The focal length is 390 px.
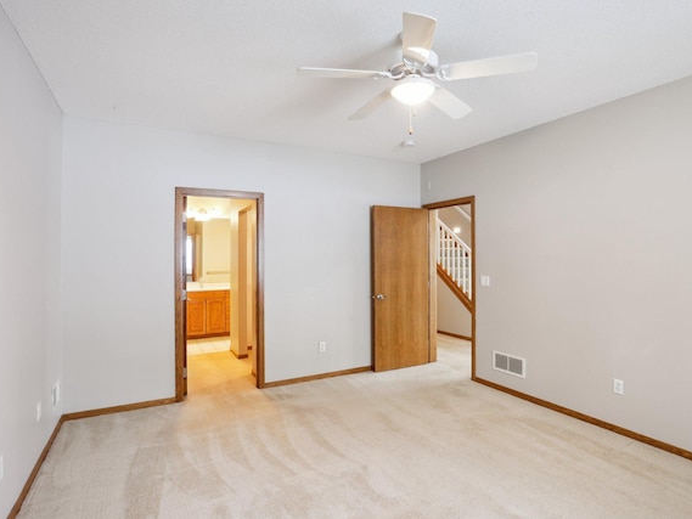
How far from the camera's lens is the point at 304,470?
2.58m

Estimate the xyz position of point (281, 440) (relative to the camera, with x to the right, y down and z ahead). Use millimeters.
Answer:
(-488, 1386, 3014)

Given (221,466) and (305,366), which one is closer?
(221,466)

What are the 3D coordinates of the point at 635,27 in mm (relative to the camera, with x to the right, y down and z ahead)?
(1583, -1269, 2068)

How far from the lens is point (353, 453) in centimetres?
279

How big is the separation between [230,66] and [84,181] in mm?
1904

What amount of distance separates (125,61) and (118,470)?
264 centimetres

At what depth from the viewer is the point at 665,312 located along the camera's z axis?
2.76 metres

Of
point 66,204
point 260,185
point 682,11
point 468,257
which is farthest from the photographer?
point 468,257

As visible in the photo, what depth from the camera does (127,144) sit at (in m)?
3.68

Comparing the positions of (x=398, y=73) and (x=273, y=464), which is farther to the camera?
(x=273, y=464)

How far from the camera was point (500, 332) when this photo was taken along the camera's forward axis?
4.09 m

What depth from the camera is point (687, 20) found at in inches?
78.6

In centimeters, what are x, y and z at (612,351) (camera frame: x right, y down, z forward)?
(217, 75, 308)

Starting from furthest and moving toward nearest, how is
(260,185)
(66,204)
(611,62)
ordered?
(260,185), (66,204), (611,62)

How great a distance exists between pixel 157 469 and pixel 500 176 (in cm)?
394

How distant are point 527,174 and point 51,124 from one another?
409 centimetres

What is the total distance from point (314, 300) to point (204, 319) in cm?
308

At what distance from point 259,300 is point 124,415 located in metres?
1.55

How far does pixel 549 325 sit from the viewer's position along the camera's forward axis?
3590mm

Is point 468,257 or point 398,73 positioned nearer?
point 398,73

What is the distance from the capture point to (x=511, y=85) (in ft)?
9.17

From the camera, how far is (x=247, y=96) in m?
3.06
